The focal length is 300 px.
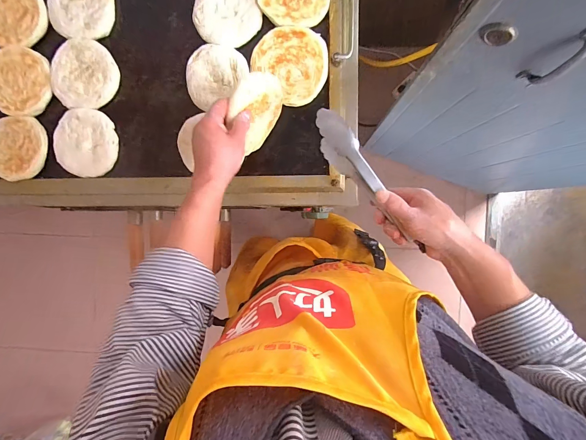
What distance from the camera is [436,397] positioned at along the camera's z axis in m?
0.21

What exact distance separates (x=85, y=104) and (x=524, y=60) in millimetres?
774

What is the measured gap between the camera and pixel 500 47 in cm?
47.0

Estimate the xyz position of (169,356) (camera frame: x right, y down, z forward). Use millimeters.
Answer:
(-136, 150, 333)

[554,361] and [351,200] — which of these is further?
[351,200]

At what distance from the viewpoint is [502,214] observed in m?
1.40

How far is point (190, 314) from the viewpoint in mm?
364

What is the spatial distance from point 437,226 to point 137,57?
2.012 ft

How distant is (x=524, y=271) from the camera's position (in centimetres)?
140.6

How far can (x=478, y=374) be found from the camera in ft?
0.75

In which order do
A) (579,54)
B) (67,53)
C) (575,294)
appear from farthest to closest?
1. (575,294)
2. (67,53)
3. (579,54)

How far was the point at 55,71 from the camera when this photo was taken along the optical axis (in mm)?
573

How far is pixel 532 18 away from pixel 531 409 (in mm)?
475

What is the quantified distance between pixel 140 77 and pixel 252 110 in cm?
28.8

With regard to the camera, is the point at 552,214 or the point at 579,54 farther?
the point at 552,214

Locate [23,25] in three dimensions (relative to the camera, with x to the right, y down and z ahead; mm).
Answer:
(-514, -370, 576)

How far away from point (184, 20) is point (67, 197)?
422 mm

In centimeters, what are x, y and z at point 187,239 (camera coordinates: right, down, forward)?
(-13.6, 2.5, 39.2)

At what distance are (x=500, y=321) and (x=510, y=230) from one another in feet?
4.22

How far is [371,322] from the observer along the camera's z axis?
0.29 metres

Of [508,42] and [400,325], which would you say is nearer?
[400,325]

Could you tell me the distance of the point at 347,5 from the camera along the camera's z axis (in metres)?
0.54

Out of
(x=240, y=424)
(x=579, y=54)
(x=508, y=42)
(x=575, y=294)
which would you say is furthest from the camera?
(x=575, y=294)
